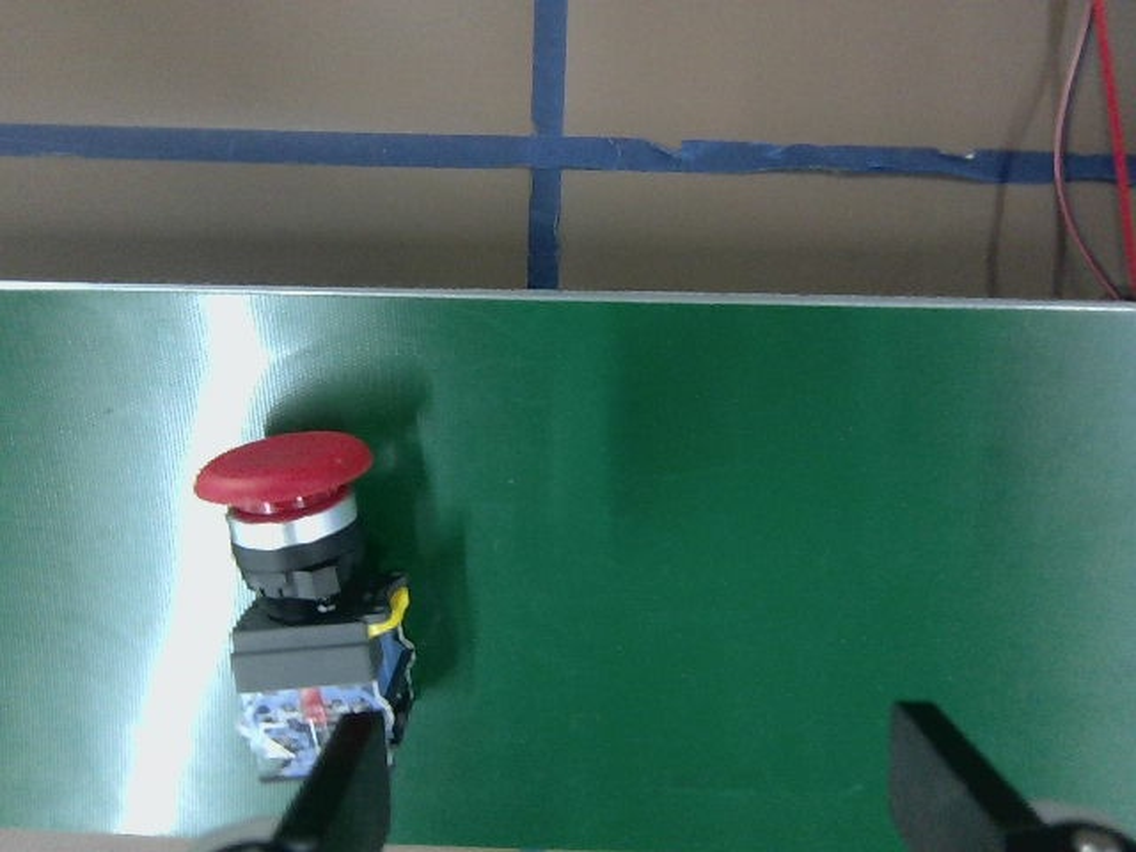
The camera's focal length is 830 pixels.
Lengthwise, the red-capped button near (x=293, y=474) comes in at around 39 millimeters.
